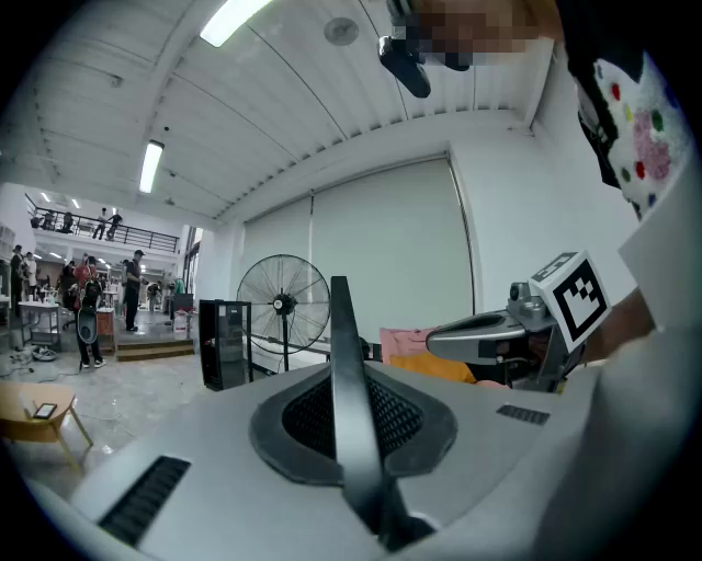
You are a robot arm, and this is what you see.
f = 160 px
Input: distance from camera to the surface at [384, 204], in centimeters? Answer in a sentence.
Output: The camera sees the surface at [384, 204] at a depth of 173.5 cm.
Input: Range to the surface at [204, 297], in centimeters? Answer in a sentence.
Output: In this image, the depth of the surface at [204, 297] is roughly 327.5 cm.
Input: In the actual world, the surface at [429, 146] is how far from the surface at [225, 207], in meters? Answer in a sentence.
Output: The surface at [429, 146] and the surface at [225, 207] are 3.786 m apart.
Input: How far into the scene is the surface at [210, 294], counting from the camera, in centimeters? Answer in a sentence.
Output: The surface at [210, 294] appears at a camera distance of 311.5 cm.
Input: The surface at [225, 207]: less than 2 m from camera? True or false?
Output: false
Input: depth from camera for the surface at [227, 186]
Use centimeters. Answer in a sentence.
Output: In this image, the depth of the surface at [227, 186] is roughly 224.3 cm.
